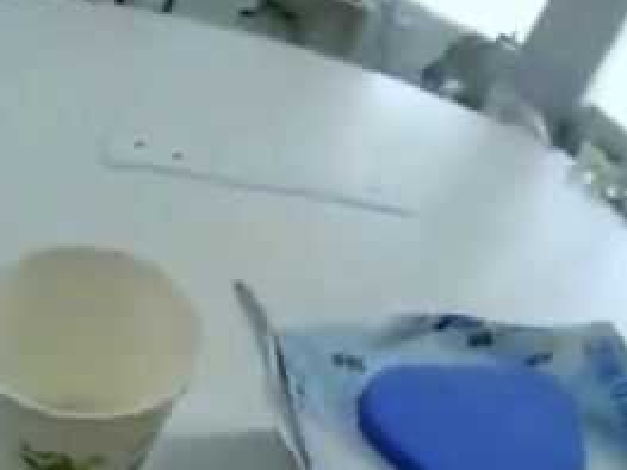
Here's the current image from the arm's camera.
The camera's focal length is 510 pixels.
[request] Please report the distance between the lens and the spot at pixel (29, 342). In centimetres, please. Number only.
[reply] 14.7
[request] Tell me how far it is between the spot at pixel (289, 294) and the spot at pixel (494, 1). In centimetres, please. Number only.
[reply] 360.6
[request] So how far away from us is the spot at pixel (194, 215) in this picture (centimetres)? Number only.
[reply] 34.4
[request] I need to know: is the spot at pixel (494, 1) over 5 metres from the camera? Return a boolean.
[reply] False
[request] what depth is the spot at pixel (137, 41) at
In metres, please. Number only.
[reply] 0.647
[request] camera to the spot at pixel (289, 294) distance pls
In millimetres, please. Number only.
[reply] 315
